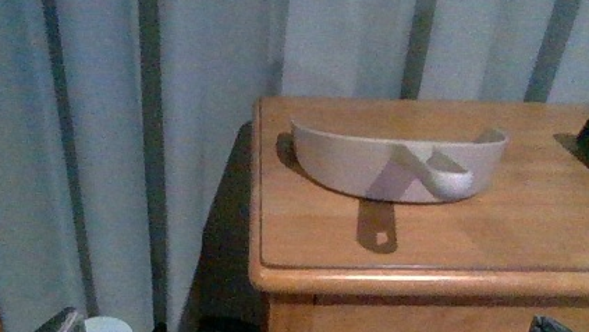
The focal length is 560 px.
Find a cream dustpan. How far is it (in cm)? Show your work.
Position in the image: (382, 169)
Edge pixels: (298, 160), (494, 168)
Apparent size = √((494 − 298)² + (168 − 160)²) = 196 px
True size ≈ 19.4 cm
Depth = focal length × true size / apparent size = 560 × 19.4 / 196 = 55.4 cm
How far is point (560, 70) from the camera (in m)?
0.741
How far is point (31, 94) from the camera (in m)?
0.748
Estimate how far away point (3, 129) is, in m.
0.746
